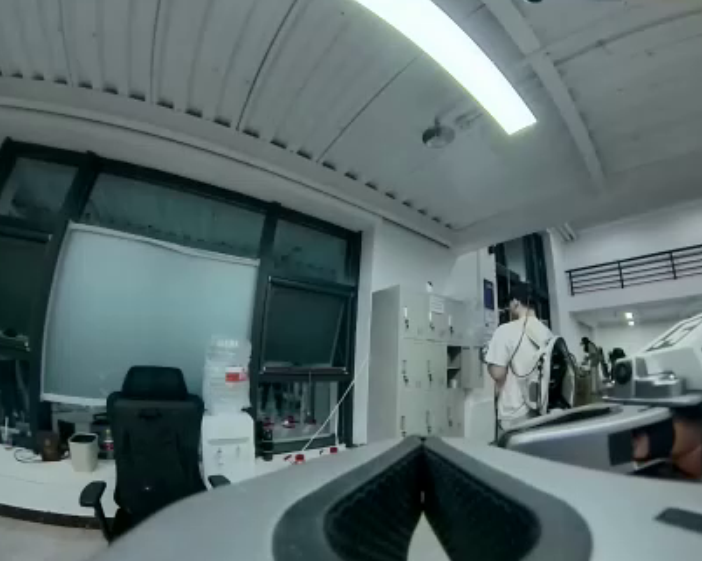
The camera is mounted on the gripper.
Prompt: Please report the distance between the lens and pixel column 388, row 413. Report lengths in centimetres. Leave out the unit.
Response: 193.1

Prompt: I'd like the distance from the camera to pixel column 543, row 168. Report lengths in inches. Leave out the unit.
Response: 74.7

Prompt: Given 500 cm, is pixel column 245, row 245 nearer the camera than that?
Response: Yes

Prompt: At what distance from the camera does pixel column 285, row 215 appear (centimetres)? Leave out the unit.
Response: 261.8

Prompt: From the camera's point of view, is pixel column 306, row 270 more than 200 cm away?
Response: Yes

